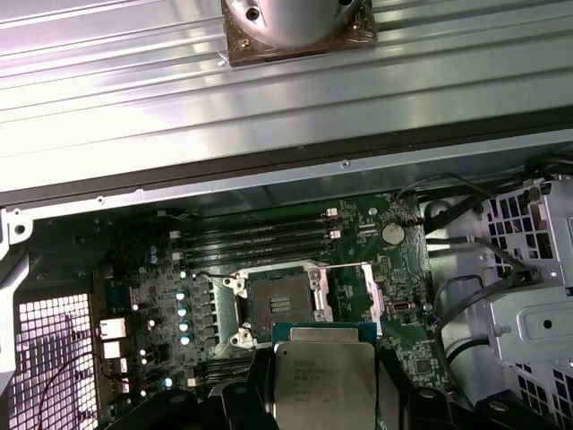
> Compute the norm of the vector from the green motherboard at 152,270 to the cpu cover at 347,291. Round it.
The distance of the green motherboard at 152,270 from the cpu cover at 347,291 is about 7 inches.
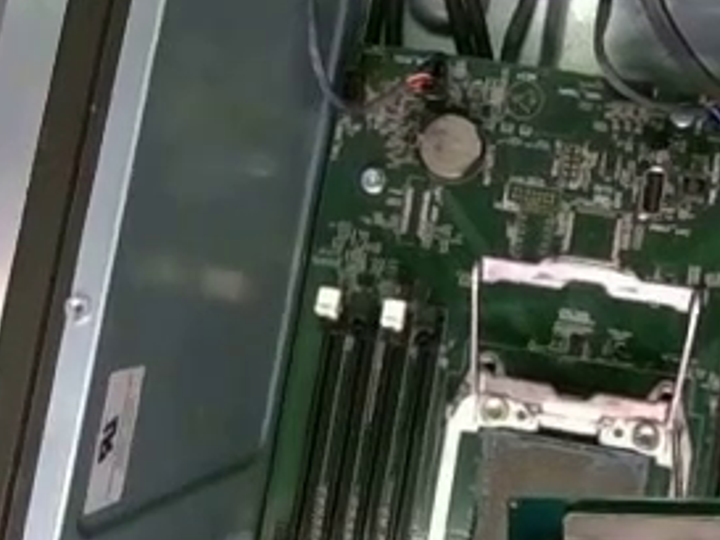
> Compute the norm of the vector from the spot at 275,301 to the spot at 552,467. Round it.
The distance of the spot at 275,301 from the spot at 552,467 is about 4 inches.
